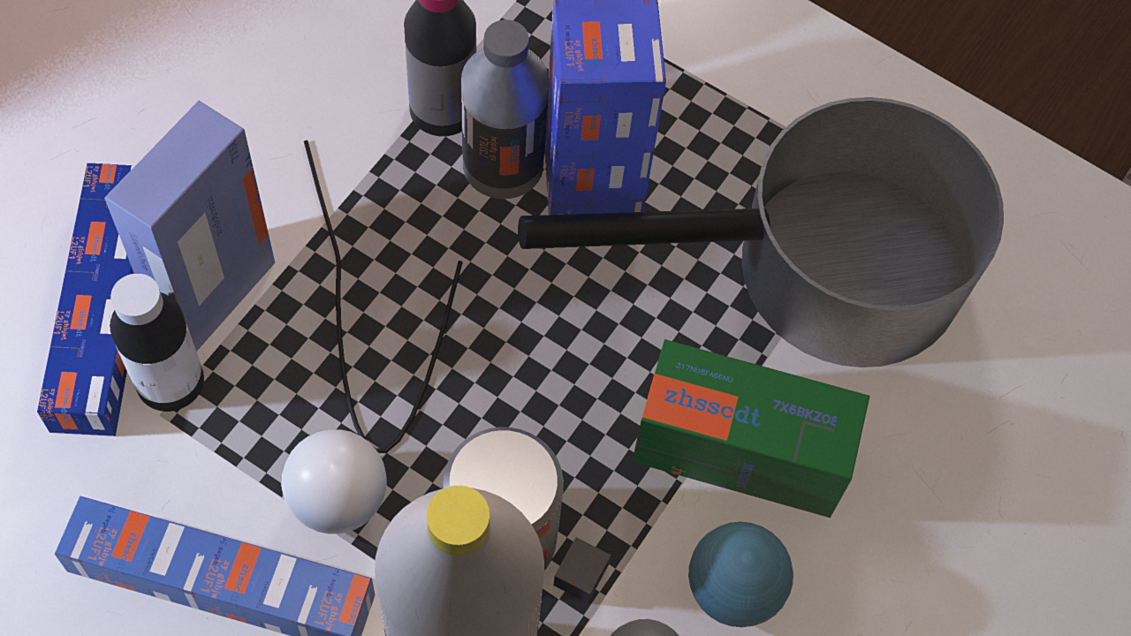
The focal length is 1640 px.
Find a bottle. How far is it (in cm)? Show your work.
Pixel: (459, 567)
Edge pixels: (375, 560), (543, 560)
Span in the image = 543 − 375 = 168 px
True span ≈ 8.6 cm
Distance = focal length × true span / span in the image = 1640 × 8.6 / 168 = 84.0 cm
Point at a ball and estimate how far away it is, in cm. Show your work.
Pixel: (334, 481)
Edge pixels: (297, 445), (370, 518)
Span in the image = √((370 − 297)² + (518 − 445)²) = 103 px
True span ≈ 6.7 cm
Distance = focal length × true span / span in the image = 1640 × 6.7 / 103 = 106.7 cm
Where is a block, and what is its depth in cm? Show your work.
Pixel: (581, 570)
Edge pixels: (569, 593), (594, 547)
Span in the image = √((594 − 569)² + (593 − 547)²) = 52 px
True span ≈ 3.4 cm
Distance = focal length × true span / span in the image = 1640 × 3.4 / 52 = 107.2 cm
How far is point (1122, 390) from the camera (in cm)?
117.6
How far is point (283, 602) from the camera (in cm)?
103.8
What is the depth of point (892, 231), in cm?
122.1
